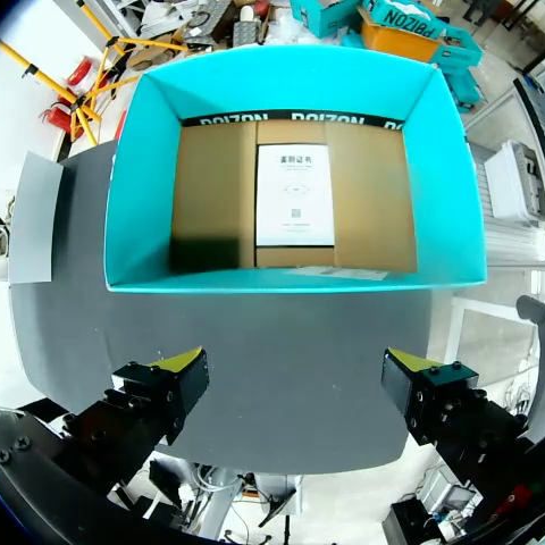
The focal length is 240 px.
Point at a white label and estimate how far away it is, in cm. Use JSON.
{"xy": [294, 193], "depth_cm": 34.5}
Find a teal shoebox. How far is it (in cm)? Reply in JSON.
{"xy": [298, 69], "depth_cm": 23.1}
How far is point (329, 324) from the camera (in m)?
0.351
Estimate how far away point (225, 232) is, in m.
0.343
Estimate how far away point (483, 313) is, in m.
0.458
